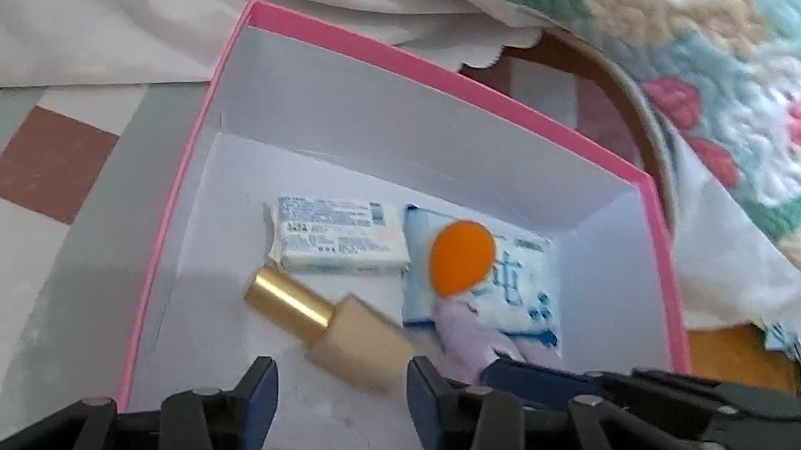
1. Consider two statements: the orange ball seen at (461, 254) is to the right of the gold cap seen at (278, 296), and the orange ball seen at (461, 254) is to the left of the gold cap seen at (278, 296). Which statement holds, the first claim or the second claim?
the first claim
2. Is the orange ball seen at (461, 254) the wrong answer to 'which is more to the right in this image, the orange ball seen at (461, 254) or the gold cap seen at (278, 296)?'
no
